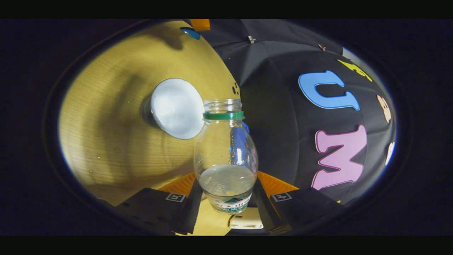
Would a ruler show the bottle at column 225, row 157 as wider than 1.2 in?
Yes

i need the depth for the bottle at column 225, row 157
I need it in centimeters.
About 9.1 cm

